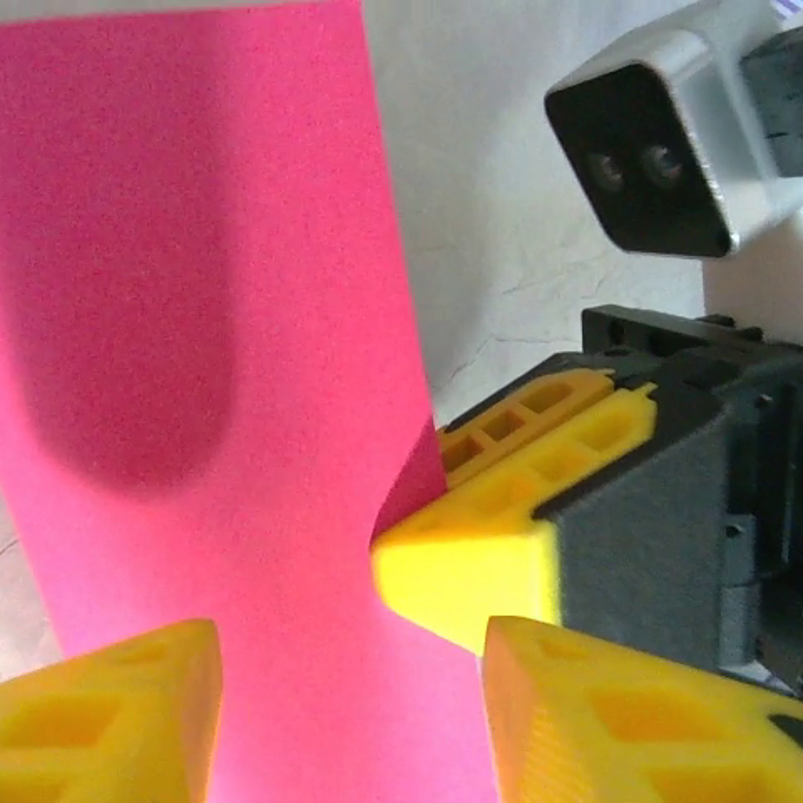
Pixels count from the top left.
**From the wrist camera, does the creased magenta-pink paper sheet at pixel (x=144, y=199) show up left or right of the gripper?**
left

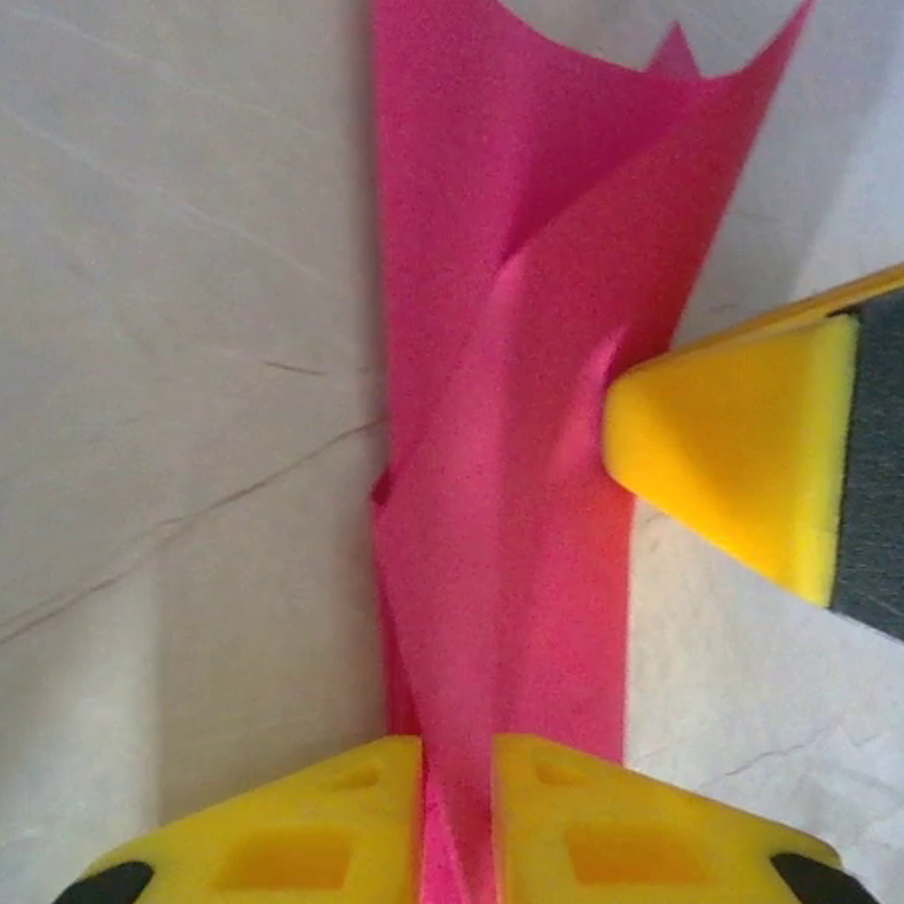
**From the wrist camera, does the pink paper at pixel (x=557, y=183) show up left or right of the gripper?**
right

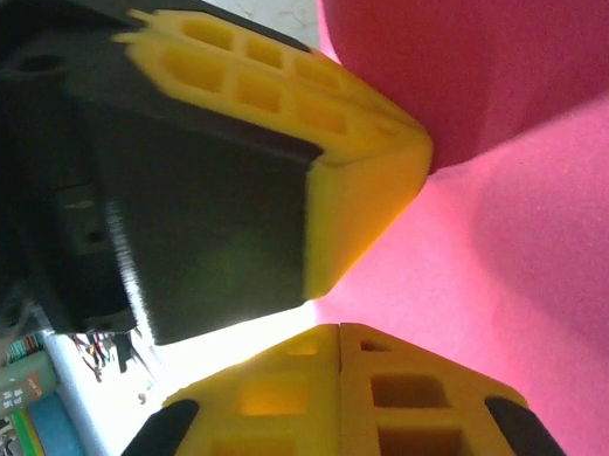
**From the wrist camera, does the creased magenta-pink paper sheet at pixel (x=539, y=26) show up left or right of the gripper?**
right

